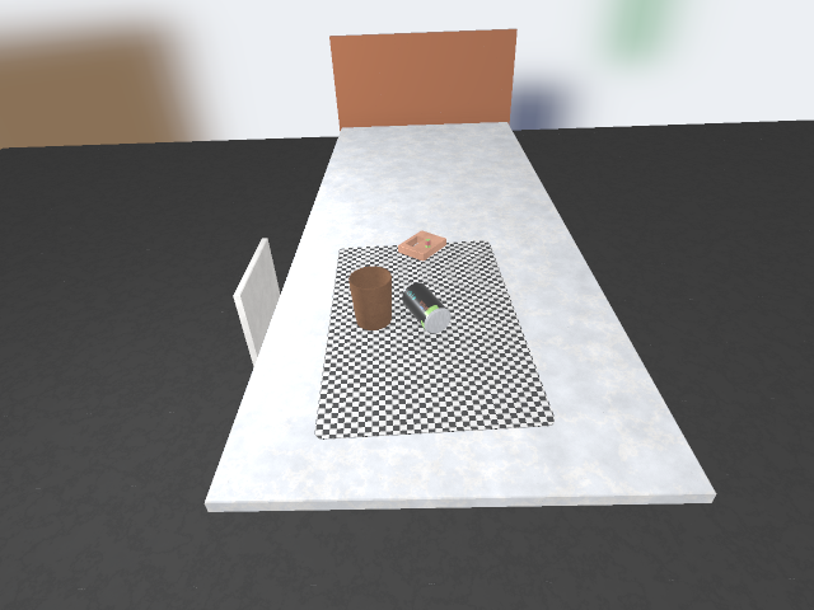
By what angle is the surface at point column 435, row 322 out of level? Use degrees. 89°
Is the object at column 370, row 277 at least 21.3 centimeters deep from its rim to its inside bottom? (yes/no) no
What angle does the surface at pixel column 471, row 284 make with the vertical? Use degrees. 90°
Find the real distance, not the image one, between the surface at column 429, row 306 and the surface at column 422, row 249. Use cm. 32.5 centimeters
